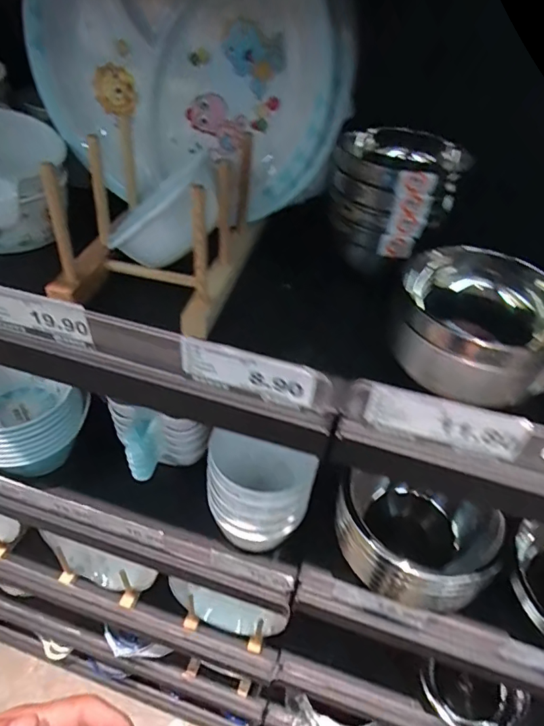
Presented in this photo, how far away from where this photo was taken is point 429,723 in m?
0.670

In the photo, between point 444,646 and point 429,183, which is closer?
point 429,183

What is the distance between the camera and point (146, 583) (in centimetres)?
77.7

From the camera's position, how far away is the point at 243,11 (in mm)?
362

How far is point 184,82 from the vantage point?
0.401m

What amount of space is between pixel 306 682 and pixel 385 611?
0.326 m

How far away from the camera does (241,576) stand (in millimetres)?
531

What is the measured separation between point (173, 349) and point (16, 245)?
212mm

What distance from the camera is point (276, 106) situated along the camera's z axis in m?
0.403

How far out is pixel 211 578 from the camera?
54.2 centimetres

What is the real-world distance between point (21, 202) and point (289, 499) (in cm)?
36.0

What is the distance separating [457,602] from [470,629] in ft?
0.166

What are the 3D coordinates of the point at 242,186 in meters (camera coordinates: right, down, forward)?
(-0.026, -0.154, 0.423)

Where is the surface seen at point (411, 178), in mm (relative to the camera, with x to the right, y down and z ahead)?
(101, -134, 353)

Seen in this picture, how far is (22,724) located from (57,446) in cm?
34.1

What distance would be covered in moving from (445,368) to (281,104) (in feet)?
0.829

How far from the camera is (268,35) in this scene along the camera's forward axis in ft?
1.206

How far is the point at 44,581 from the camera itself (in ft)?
2.604

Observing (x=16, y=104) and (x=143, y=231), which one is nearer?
(x=143, y=231)

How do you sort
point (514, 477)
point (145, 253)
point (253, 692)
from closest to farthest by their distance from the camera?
point (514, 477)
point (145, 253)
point (253, 692)

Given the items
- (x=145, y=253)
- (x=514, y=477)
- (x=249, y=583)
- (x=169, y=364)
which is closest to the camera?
(x=514, y=477)

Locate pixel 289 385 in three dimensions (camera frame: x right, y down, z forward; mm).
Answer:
(11, 14, 317)

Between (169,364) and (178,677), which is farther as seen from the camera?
(178,677)
